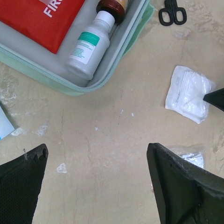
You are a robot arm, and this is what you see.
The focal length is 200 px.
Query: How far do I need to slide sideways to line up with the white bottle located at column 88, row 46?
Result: Left by 2.4 cm.
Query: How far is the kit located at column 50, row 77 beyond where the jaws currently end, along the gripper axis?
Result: 10.4 cm.
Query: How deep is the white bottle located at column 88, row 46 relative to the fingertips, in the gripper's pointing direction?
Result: 17.3 cm.
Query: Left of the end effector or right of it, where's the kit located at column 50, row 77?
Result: Left.
